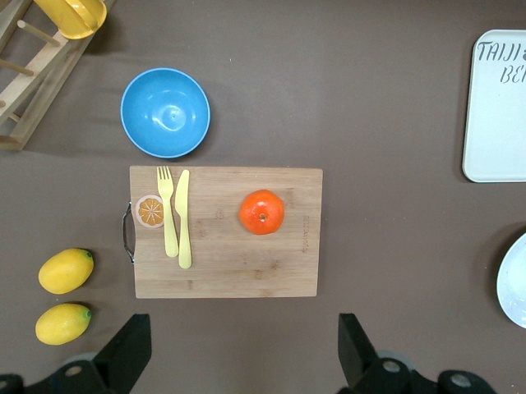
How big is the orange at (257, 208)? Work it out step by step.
Real size ≈ 7.3 cm
Opposite edges: (246, 197), (278, 229)
Size in pixels = √((278 − 246)² + (229 − 197)²) = 45 px
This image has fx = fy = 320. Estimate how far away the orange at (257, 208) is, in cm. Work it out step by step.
Distance = focal length × real size ÷ size in pixels = 320 × 7.3 ÷ 45 = 51.9 cm
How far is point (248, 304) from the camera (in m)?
0.597
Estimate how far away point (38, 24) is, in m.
0.504
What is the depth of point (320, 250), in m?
0.592
